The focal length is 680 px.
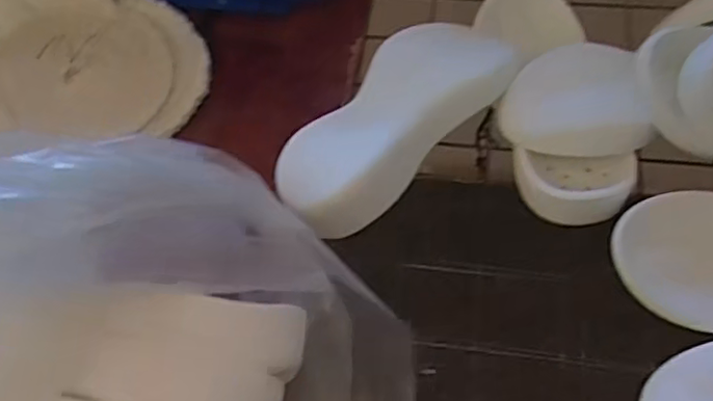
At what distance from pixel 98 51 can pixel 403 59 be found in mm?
296

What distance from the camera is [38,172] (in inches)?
15.84

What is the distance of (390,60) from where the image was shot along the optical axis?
60.7cm

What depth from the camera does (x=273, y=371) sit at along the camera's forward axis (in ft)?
1.450

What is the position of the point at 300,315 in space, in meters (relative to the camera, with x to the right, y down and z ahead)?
(-0.037, 0.076, 0.450)

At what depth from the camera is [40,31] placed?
66.1cm

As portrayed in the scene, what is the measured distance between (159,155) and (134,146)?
0.016m

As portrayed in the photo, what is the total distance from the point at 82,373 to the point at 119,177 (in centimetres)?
11.9

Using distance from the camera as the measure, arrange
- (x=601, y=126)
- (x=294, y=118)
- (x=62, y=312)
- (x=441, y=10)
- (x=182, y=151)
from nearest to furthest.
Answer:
(x=62, y=312) → (x=182, y=151) → (x=601, y=126) → (x=294, y=118) → (x=441, y=10)

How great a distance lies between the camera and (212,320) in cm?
41.9

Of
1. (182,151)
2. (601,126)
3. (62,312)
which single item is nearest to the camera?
(62,312)

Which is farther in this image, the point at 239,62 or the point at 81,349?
the point at 239,62

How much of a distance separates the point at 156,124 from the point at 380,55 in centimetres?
21.2

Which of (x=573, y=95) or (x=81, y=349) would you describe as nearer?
(x=81, y=349)

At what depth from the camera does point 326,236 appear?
0.545 m

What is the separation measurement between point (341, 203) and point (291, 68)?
179 millimetres

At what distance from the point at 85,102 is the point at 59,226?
0.257 m

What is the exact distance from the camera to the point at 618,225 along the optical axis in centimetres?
52.8

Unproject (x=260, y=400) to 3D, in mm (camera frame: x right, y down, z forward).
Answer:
(-62, 129, 436)

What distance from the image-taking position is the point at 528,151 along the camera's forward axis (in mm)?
585

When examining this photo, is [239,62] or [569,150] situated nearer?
[569,150]

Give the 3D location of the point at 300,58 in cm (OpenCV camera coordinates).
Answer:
(-5.4, -13.9, 66.5)

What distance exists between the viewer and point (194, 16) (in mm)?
709
